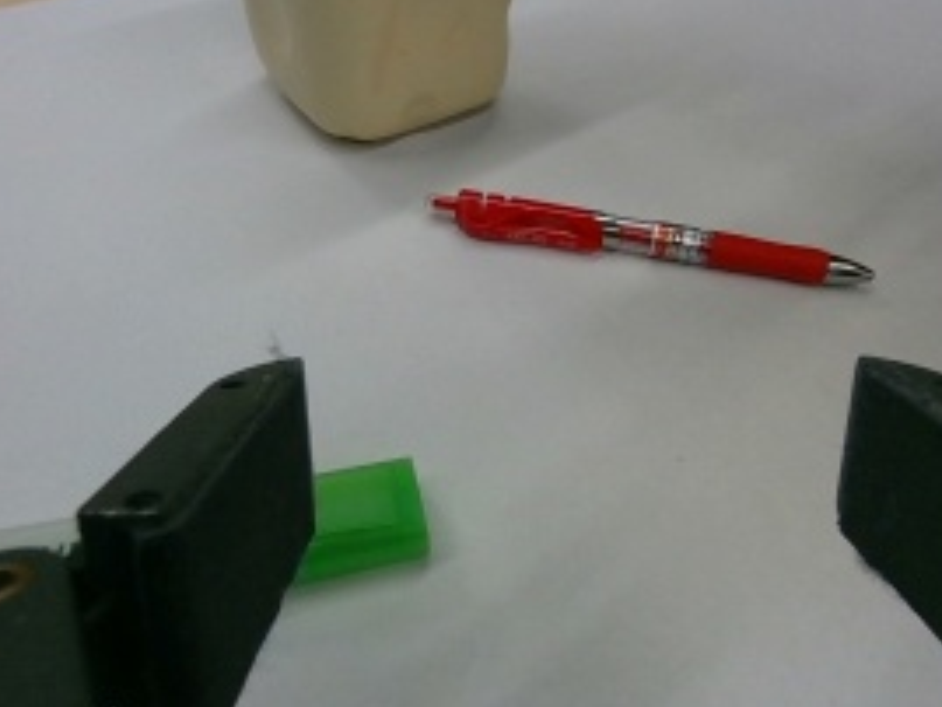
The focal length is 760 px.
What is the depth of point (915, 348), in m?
0.238
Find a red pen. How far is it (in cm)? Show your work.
Position in the image: (495, 218)
Opposite edges: (434, 207), (874, 275)
Apparent size = sqrt((874 - 434)^2 + (275 - 207)^2) = 445 px
True size: about 14.8 cm
Depth = focal length * true size / apparent size = 760 * 14.8 / 445 = 25.3 cm
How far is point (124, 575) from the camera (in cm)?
6.4
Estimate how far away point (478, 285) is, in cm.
24.4
